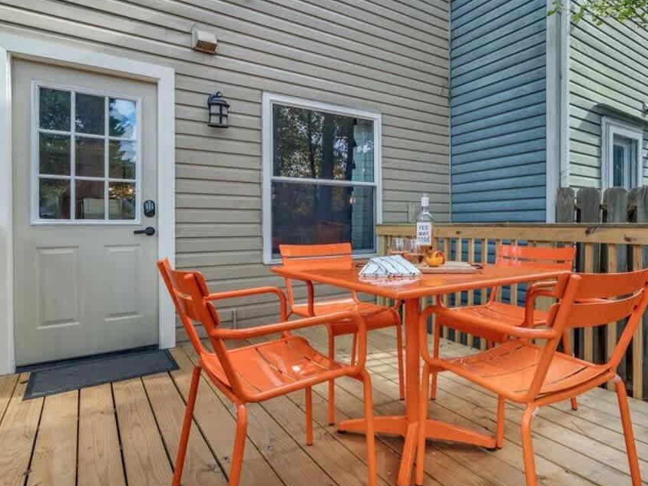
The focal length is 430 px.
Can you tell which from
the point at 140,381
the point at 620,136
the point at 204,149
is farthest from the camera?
the point at 620,136

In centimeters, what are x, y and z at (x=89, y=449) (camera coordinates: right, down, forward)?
(-101, 90, 202)

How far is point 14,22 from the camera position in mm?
2934

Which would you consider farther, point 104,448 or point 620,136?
point 620,136

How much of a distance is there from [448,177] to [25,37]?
397cm

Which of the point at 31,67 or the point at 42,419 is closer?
the point at 42,419

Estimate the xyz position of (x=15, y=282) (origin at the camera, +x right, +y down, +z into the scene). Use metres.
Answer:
(-1.99, 0.25, 3.02)

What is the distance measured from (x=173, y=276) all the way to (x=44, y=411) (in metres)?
1.65

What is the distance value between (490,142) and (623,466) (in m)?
3.44

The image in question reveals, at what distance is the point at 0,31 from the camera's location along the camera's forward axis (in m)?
2.89

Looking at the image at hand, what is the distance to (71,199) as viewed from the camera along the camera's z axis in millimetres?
3180

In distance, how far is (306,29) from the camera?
3.95 meters

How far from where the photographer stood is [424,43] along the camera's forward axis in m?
4.64

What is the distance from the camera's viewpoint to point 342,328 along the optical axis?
2.25 metres

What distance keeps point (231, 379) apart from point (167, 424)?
1.20 metres

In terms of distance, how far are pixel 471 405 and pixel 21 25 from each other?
3662 mm

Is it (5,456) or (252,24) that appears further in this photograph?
(252,24)

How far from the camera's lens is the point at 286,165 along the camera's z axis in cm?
394

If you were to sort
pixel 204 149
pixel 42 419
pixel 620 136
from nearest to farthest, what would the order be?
1. pixel 42 419
2. pixel 204 149
3. pixel 620 136

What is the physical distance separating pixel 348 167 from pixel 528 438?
3.39 m

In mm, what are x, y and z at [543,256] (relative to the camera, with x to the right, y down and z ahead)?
(1211, 71, 2233)

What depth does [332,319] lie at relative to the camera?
1.38m

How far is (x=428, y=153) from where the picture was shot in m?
4.72
